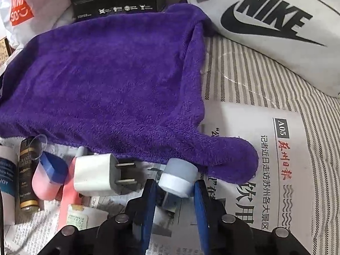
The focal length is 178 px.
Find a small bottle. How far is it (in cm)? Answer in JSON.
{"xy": [178, 178], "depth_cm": 11.2}
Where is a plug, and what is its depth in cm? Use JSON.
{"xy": [99, 174], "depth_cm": 10.9}
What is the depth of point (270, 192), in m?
0.120
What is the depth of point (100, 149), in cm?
13.6
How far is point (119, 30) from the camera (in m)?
0.230
